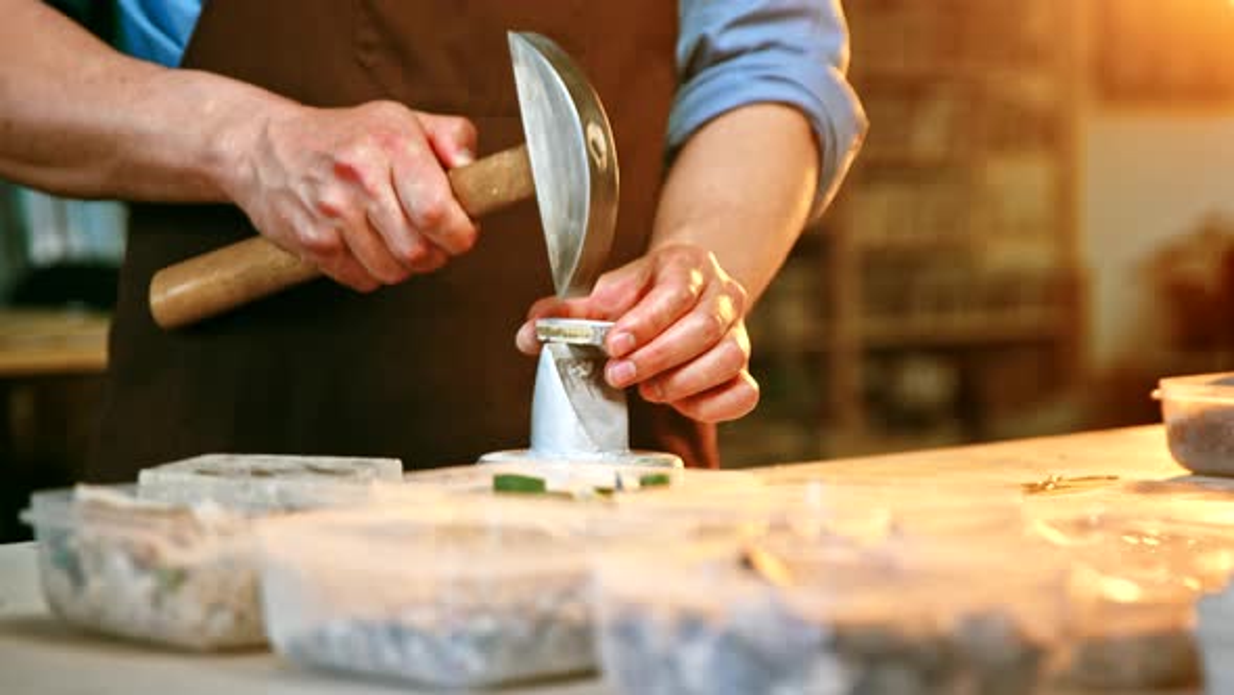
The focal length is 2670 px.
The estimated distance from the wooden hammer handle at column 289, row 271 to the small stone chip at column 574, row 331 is 0.20 metres.
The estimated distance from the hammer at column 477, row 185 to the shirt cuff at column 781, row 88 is 0.32 metres.
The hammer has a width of 0.13 metres.
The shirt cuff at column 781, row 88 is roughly 0.11 metres across.
